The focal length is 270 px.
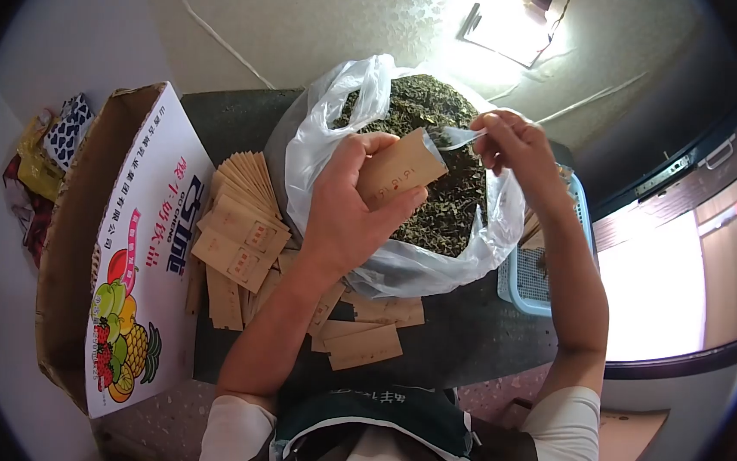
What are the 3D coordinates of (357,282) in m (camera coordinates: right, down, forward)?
(-0.012, 0.057, 0.288)

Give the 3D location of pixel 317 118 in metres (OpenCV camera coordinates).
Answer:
(-0.050, -0.110, 0.240)

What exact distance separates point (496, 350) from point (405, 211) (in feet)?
1.229

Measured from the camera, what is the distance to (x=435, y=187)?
0.351m

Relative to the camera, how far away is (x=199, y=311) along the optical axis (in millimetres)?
338

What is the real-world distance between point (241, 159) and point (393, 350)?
1.168 ft

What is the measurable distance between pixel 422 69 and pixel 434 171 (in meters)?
0.282

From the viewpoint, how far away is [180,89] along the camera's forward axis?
1.489 ft

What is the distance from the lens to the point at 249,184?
0.328m

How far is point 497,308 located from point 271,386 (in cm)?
39.9

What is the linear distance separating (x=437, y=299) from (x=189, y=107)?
671 millimetres

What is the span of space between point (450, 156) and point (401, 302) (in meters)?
0.227

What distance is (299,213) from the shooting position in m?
0.269

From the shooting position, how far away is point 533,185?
219 mm

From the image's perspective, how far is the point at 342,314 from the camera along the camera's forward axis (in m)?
0.386

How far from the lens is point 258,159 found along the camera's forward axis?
13.58 inches

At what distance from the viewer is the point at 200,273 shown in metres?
0.325

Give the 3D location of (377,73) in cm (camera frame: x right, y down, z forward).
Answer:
(1.2, -18.3, 26.8)
